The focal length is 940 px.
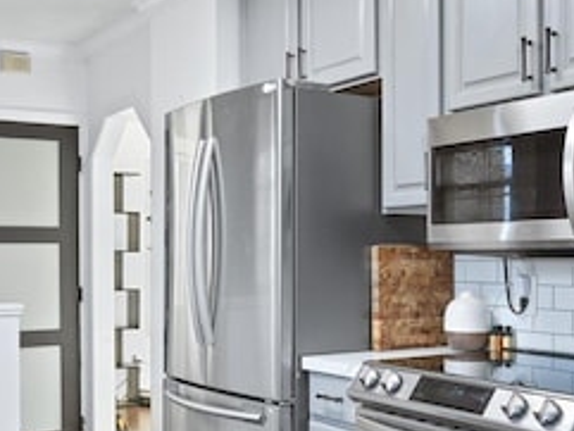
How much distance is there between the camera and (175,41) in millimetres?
4392

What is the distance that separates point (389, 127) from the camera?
326 centimetres

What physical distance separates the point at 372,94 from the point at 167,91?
4.14 ft

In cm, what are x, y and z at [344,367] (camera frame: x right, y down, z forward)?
(18, 47, 293)

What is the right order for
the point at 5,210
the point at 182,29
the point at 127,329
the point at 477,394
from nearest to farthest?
the point at 477,394 → the point at 182,29 → the point at 5,210 → the point at 127,329

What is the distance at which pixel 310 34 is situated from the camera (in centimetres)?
365

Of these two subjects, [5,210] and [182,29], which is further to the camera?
[5,210]

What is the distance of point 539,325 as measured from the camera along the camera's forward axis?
315 cm

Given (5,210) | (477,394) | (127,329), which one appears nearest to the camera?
(477,394)

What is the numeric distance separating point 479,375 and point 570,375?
0.24m

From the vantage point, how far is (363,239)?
3.30 metres

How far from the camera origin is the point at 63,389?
5570 millimetres

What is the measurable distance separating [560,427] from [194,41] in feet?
8.64

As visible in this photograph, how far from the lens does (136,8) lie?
4.72 metres

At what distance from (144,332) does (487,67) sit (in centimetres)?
536

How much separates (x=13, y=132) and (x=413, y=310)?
306cm

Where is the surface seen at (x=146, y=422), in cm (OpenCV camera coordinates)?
(-105, 155, 696)

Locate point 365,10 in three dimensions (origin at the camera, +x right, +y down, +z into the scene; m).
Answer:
(0.27, -0.72, 3.37)

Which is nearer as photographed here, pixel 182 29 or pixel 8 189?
pixel 182 29

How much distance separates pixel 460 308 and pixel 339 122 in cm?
75

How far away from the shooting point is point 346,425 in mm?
2939

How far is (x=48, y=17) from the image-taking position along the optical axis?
496 cm
